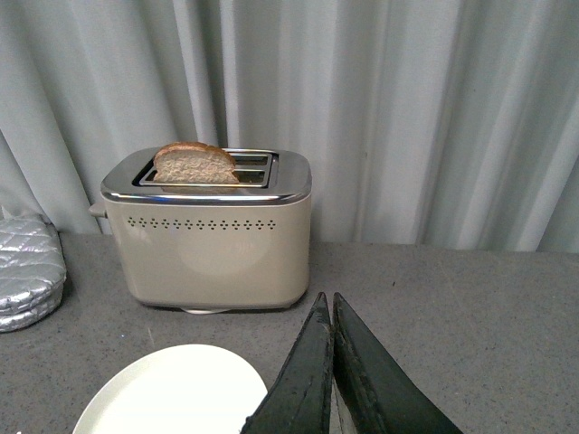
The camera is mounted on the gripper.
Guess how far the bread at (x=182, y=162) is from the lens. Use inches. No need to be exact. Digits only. 16
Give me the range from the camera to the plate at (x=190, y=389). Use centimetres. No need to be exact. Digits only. 39
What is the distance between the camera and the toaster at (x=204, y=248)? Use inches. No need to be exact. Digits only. 17
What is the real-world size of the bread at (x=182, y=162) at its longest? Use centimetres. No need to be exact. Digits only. 9
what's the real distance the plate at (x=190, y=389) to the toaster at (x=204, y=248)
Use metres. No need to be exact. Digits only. 0.15
